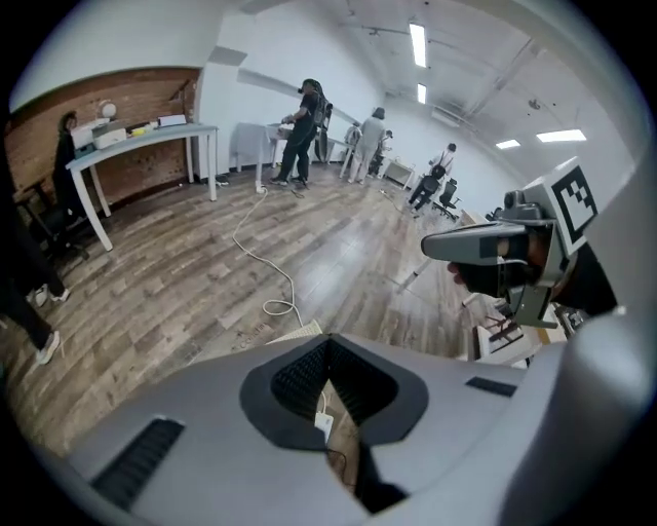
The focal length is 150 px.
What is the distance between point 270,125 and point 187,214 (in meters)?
1.441

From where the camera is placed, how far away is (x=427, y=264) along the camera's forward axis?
133.7 centimetres

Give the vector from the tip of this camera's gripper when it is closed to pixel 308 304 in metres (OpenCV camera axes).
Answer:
(-0.130, 0.214, 0.789)

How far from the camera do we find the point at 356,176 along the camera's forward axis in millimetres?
3191

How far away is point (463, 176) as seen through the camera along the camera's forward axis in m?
3.991

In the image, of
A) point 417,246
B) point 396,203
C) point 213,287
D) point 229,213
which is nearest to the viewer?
point 213,287

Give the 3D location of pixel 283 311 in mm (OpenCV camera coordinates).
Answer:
(-251, 289, 818)

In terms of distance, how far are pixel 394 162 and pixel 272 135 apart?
464.1 centimetres

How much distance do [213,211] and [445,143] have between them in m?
6.592

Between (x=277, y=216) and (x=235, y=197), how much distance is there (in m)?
0.565

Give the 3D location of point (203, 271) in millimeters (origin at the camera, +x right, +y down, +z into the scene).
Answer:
(-775, 72, 803)

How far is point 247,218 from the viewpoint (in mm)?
1282

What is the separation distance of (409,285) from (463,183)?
5.750 m

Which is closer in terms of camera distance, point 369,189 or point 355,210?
point 355,210

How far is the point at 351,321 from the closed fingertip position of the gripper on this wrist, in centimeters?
86.4

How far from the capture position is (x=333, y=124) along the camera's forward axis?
2.944 m

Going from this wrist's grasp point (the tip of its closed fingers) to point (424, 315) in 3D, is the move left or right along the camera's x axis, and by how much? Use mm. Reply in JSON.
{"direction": "right", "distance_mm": 770}

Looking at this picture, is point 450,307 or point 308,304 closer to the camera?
point 308,304

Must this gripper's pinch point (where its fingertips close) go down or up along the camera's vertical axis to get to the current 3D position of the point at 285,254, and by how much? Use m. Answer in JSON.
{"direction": "up", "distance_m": 0.097}

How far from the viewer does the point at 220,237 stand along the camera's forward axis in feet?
3.366

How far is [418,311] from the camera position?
43.76 inches

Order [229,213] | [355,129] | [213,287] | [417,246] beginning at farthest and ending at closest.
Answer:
[355,129] → [417,246] → [229,213] → [213,287]

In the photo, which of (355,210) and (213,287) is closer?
(213,287)

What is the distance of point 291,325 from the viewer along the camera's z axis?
0.777m

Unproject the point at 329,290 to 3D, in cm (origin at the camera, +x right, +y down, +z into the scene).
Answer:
(0.1, 20.2, 101.8)

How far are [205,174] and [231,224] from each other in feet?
3.533

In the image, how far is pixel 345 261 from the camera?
1.271m
